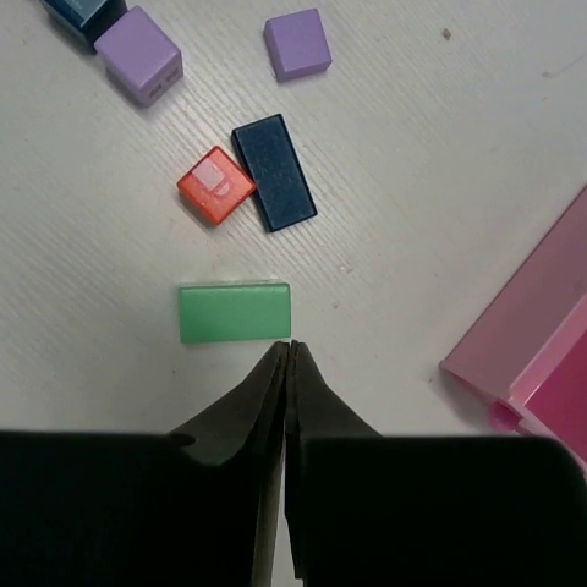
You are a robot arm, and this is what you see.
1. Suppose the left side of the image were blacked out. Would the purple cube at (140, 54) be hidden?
yes
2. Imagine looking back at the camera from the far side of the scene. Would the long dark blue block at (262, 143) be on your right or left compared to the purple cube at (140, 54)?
left
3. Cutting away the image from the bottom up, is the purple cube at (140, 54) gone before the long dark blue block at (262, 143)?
no
